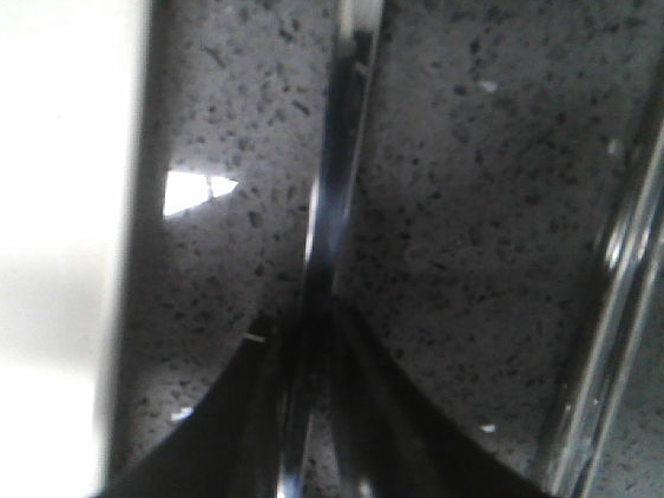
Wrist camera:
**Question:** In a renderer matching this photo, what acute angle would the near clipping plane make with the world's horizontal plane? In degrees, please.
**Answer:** 18

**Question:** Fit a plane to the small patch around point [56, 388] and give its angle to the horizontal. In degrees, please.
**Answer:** 2

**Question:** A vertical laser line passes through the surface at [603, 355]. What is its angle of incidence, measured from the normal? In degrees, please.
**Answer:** 2

